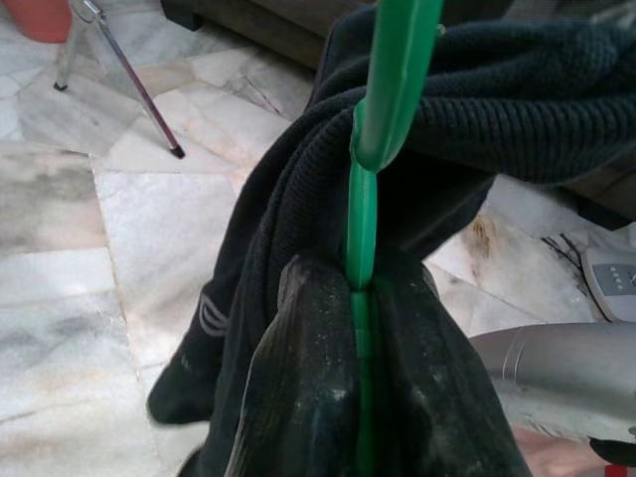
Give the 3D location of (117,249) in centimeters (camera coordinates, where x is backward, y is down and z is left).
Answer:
(-91.2, 2.6, 46.9)

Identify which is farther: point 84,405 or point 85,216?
point 85,216

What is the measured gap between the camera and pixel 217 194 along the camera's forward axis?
1.054 metres

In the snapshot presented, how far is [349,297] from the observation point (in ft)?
0.237

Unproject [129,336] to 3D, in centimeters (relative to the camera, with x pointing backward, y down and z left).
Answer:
(-81.9, 20.1, 39.7)

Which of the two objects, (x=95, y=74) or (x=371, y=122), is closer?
(x=371, y=122)

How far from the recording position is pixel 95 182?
99.1 cm

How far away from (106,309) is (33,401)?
200mm

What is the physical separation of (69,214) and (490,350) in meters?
0.949

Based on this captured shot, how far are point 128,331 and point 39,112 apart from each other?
683mm

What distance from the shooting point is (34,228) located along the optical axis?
898mm

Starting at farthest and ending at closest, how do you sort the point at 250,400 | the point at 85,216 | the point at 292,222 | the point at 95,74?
the point at 95,74, the point at 85,216, the point at 292,222, the point at 250,400

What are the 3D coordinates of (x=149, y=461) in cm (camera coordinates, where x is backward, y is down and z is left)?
(-71.7, 40.2, 31.3)

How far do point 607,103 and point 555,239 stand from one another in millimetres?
1407

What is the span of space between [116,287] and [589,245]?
1.388m

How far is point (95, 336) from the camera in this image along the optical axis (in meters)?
0.806

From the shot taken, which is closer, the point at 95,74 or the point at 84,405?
the point at 84,405

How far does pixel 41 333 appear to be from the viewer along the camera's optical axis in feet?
2.585

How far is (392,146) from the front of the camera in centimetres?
6.5

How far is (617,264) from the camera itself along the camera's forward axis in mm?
1233

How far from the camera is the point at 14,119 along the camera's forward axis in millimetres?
1037

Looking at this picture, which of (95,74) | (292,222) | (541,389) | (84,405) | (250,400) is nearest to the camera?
(250,400)
